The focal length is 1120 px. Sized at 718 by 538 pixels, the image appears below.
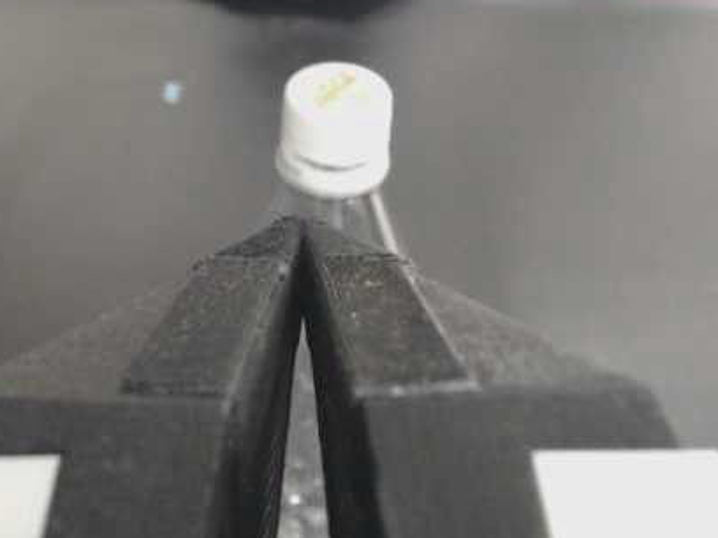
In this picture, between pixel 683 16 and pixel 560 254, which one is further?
pixel 683 16

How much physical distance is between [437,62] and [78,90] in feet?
0.644

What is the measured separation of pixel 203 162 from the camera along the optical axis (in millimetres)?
534

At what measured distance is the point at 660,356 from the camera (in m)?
0.448

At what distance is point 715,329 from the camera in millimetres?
463

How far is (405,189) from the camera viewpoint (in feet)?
1.726

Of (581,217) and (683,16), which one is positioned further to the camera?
(683,16)

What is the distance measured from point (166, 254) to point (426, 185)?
0.426 ft

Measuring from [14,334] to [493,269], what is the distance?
7.86 inches

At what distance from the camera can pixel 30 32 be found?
0.622 meters

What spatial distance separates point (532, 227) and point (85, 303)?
20.0 cm

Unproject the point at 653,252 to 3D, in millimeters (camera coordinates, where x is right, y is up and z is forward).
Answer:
(130, 8, 500)

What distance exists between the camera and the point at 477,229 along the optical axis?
50.5 cm

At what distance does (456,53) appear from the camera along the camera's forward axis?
0.628m

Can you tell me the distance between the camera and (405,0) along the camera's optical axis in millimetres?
677

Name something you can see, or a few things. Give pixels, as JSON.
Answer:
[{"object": "cap", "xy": [338, 113]}]

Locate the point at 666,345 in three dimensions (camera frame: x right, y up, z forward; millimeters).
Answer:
(122, -30, 453)
